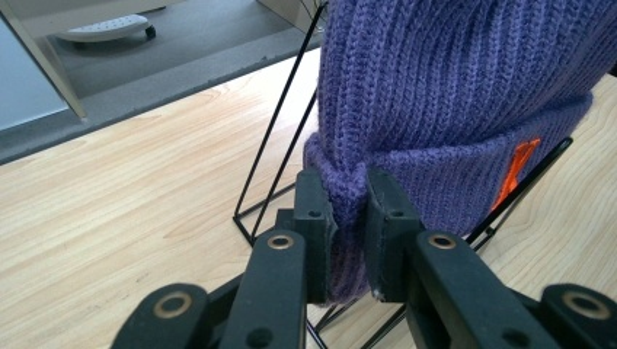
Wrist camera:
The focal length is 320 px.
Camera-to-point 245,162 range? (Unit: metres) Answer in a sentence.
The camera is 0.346 m from point 245,162.

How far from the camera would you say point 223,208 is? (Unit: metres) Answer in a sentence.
Its depth is about 0.308 m.

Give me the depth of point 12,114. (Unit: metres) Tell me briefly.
Maybe 1.081 m.

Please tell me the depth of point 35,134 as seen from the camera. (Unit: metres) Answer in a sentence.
It's 1.143 m away.

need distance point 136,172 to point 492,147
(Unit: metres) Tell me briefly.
Estimated: 0.336 m.

